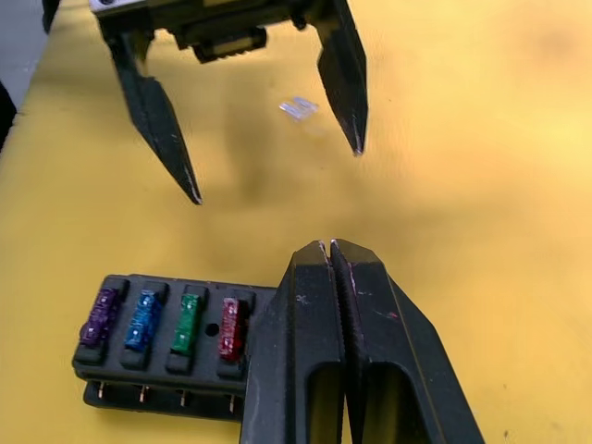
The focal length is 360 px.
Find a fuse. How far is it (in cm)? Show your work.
Position in the image: (235, 309)
Edges: (229, 360), (236, 299)
Size in pixels = √((236 - 229)² + (360 - 299)²) = 61 px
Actual size ≈ 2.1 cm
Depth = focal length × actual size / size in pixels = 360 × 2.1 / 61 = 12.4 cm
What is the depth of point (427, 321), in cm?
6.8
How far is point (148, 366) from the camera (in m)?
0.12
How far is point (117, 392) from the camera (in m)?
0.13
